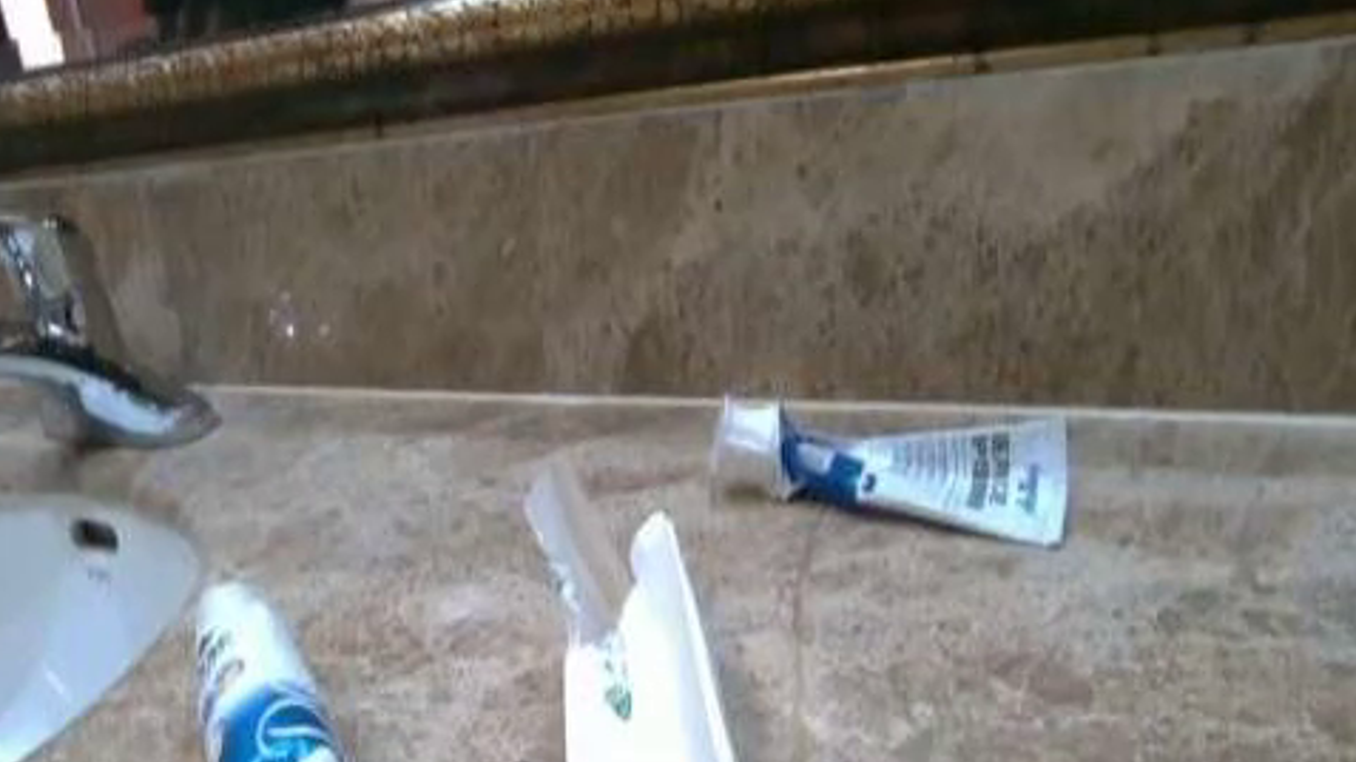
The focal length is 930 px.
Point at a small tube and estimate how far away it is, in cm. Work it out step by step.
Pixel: (996, 481)
Edges: (711, 461), (1063, 482)
Size in pixels = sqrt((1063 - 711)**2 + (482 - 461)**2) = 353 px
True size ~ 14.7 cm
Depth = focal length * true size / size in pixels = 930 * 14.7 / 353 = 38.7 cm
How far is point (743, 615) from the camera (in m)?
0.353
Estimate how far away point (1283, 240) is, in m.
0.384
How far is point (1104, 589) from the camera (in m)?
0.330
